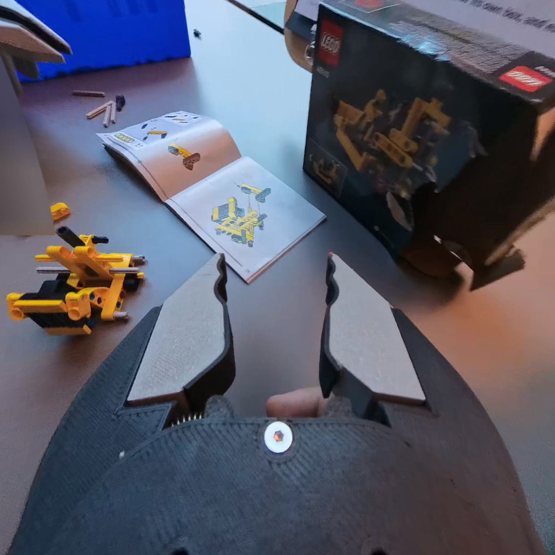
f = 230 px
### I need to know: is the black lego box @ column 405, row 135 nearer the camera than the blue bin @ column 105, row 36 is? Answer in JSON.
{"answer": true}

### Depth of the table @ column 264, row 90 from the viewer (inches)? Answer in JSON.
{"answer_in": 13.0}

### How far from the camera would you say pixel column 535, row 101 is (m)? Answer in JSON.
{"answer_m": 0.094}

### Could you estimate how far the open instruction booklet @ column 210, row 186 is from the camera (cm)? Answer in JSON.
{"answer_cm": 23.0}

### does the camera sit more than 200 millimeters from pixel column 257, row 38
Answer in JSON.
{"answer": true}

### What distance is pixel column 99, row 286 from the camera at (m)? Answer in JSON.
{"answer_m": 0.178}

